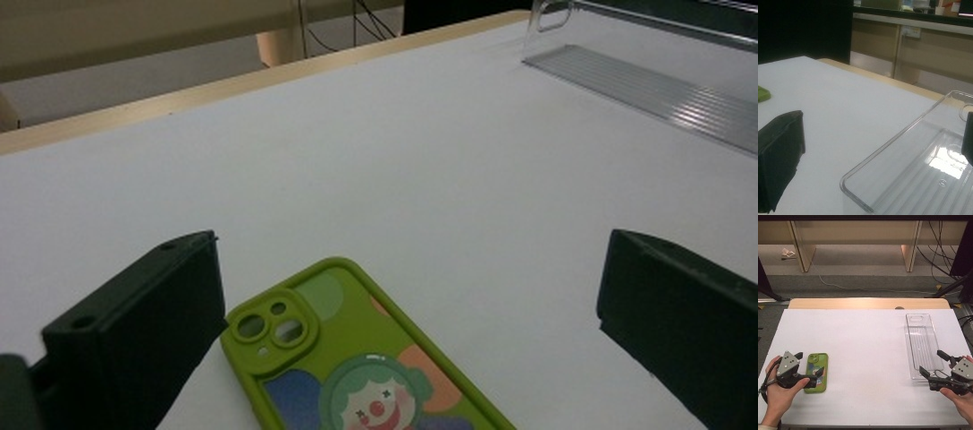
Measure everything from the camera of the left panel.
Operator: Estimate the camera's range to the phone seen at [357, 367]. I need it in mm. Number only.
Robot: 164
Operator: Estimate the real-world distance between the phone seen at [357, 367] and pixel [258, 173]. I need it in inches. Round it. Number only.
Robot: 7
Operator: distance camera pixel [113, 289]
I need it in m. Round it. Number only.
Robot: 0.07
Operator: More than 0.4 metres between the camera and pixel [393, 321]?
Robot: No.
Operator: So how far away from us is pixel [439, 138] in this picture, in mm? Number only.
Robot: 317
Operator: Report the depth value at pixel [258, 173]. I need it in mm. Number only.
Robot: 280
